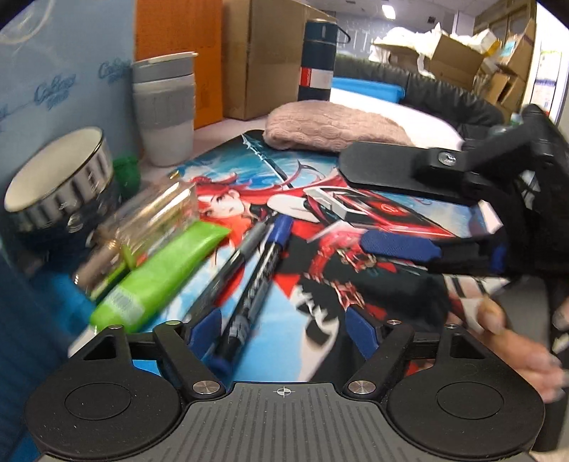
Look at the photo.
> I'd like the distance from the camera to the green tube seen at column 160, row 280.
I'd say 168 mm.
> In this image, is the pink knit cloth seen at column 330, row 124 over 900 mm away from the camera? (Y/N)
N.
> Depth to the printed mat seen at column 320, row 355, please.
Close to 150 mm.
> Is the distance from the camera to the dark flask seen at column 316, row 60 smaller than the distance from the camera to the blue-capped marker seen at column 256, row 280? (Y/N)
N.
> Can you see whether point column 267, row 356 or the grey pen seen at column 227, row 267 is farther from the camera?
The grey pen seen at column 227, row 267 is further away.
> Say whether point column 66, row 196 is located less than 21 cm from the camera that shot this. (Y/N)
Y.
